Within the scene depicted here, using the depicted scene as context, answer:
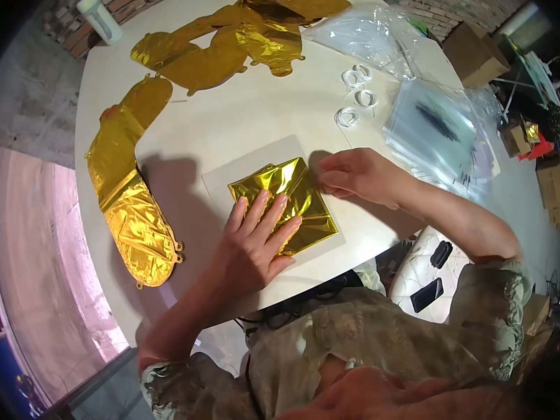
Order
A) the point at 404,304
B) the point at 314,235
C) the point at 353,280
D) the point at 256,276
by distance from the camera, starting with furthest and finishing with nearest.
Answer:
the point at 404,304, the point at 353,280, the point at 314,235, the point at 256,276

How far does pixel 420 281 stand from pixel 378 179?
2.156 feet

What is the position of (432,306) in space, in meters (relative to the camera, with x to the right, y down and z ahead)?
(0.614, 0.377, 0.641)

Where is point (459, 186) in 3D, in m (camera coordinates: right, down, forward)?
(0.352, -0.053, 0.315)

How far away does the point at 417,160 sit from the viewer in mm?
332

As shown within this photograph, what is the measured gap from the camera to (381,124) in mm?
344

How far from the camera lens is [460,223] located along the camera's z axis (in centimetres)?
19.4

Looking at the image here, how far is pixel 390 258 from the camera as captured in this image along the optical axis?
3.385ft

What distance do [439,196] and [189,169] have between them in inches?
14.55

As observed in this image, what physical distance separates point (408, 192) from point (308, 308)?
0.830 feet

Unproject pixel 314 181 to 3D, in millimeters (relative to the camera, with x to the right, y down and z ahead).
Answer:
(53, -44, 330)

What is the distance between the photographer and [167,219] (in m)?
0.33

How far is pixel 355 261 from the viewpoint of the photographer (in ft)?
1.06

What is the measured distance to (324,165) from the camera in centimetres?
31.0

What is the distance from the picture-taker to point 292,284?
32.1 cm

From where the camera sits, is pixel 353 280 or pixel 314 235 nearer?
pixel 314 235

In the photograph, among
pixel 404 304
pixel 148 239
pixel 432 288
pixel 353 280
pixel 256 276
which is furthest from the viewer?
pixel 432 288

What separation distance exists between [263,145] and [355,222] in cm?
19.3

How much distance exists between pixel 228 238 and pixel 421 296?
107.1cm

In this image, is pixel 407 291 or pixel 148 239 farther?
pixel 407 291

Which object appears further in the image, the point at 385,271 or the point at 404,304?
the point at 385,271

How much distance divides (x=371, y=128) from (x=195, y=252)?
14.48 inches

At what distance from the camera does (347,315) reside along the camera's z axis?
0.28 meters
